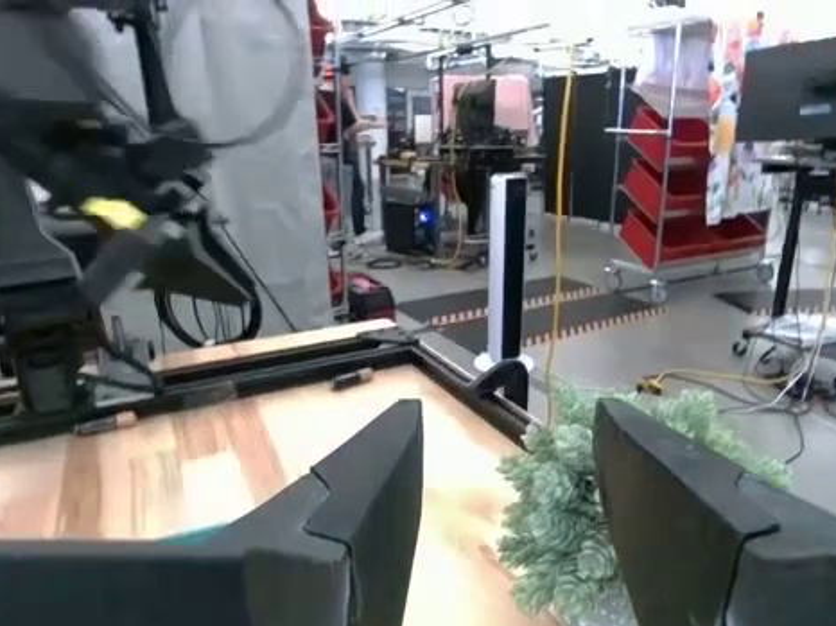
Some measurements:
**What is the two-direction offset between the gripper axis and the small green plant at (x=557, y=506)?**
right: 3.9 centimetres and down: 11.8 centimetres

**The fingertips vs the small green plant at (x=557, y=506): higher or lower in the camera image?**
higher

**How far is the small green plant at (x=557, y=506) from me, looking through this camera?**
27.0 centimetres

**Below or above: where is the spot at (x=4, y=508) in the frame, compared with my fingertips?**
below

